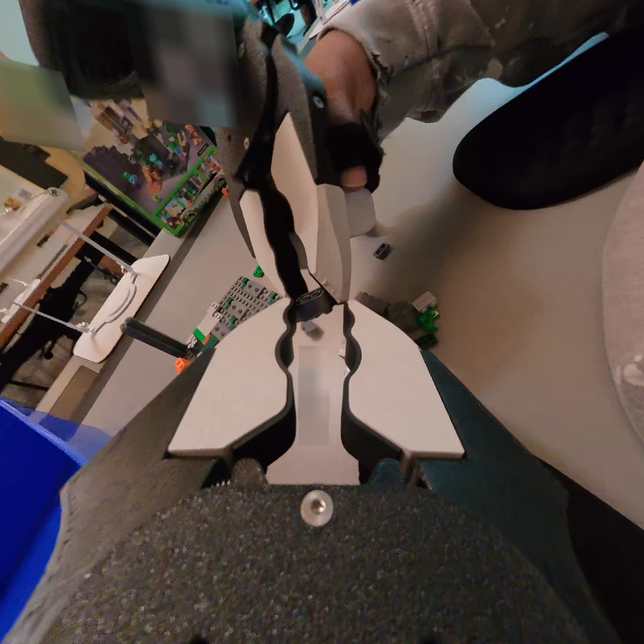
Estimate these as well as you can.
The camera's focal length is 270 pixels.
I want to know how far point (x=1, y=376) is from the camera. Give it in centimeters.
Answer: ~127.1cm
Which of these is closer to the viewer: point (x=33, y=540) or point (x=70, y=492)?
Answer: point (x=70, y=492)
Please report the distance between the lens and point (x=45, y=259). Give it in centimeters.
Answer: ~138.2cm
How far from the camera would you say point (x=231, y=361) is (centimeters)?
Answer: ~8.7cm
Which is closer to where the photo was taken from, point (x=214, y=174) or point (x=478, y=330)?
Answer: point (x=478, y=330)
